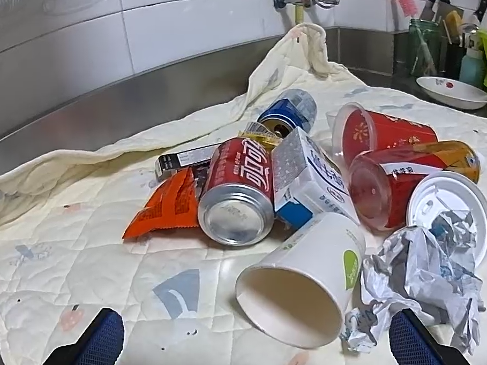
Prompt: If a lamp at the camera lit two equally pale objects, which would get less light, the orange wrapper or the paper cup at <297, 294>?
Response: the orange wrapper

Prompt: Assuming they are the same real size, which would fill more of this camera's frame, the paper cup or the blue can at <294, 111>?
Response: the paper cup

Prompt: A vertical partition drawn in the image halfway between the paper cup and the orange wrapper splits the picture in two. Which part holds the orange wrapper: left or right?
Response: left

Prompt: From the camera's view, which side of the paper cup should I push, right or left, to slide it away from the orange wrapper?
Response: left

